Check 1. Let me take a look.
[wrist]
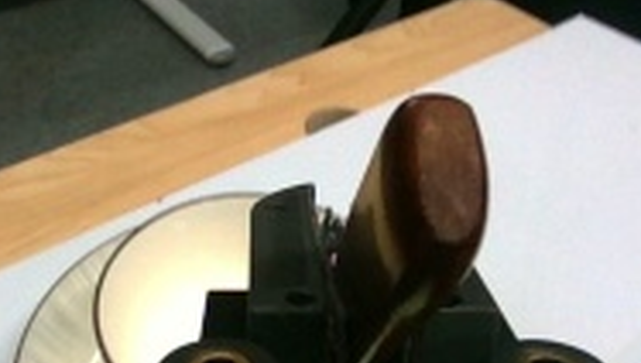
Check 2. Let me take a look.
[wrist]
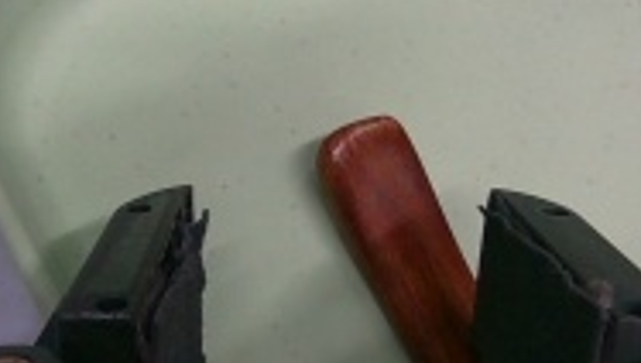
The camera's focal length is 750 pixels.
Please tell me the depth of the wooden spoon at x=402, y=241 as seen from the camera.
11.9 cm
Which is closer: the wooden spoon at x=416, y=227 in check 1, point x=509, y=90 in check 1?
the wooden spoon at x=416, y=227 in check 1
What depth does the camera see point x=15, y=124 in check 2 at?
11.5 cm
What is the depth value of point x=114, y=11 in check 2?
12.8 cm
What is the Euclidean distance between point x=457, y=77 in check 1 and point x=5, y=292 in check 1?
33.9 cm
